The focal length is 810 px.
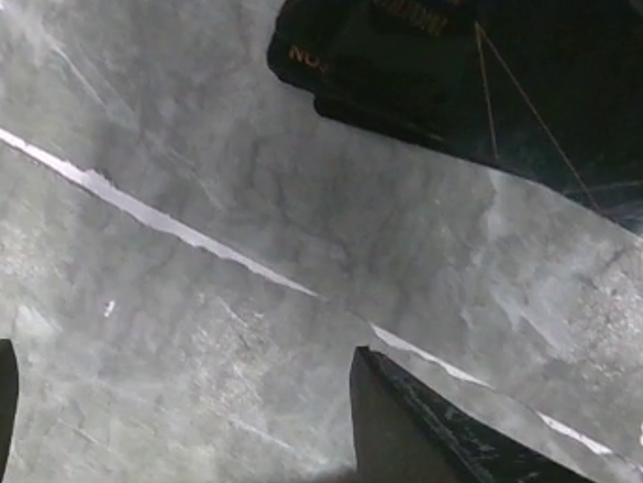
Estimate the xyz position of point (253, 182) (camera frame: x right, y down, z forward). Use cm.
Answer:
(-1.5, -1.2, 16.6)

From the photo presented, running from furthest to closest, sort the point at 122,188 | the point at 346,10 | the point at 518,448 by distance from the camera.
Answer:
the point at 122,188 > the point at 346,10 > the point at 518,448

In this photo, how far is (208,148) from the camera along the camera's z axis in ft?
0.540

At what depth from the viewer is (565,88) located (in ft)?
0.490

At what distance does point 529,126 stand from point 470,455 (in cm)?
7.6

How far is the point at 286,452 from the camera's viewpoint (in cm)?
18.5

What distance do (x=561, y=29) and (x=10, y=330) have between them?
13.2cm

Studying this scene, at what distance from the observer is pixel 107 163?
0.167 metres

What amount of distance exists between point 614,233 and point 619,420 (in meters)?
0.041

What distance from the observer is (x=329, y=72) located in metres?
0.153

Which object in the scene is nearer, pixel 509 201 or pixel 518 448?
pixel 518 448

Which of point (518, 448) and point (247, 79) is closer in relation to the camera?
point (518, 448)

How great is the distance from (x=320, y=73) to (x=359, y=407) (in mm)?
62

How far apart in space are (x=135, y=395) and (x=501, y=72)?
106 millimetres

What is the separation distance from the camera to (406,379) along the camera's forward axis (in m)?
0.124

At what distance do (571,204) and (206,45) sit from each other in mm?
77

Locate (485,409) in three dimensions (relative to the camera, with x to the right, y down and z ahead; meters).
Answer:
(0.034, 0.036, 0.177)

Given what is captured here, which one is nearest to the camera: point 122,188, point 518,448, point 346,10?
point 518,448

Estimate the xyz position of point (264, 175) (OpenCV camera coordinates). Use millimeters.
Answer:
(-12, -13, 165)

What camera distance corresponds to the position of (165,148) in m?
0.165

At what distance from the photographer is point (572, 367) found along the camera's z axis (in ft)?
0.566

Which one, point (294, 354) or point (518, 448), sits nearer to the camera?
point (518, 448)

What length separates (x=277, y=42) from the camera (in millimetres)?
153
